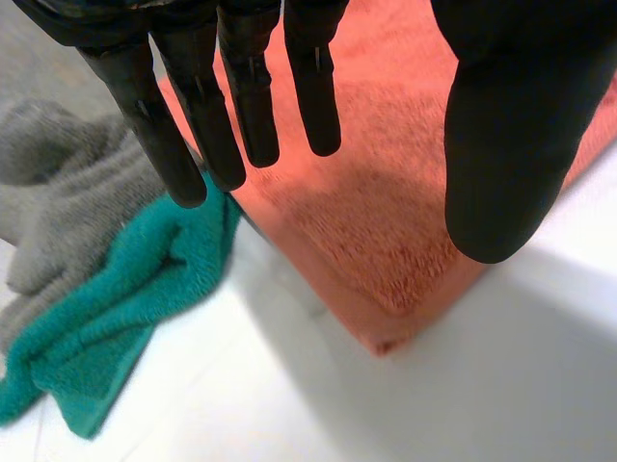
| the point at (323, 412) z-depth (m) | 0.132 |
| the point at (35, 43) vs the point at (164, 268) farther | point at (35, 43) |
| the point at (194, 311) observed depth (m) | 0.211 |
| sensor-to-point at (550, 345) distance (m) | 0.108 |
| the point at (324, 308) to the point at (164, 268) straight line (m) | 0.108 |
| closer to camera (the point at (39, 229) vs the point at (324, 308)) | point at (324, 308) |
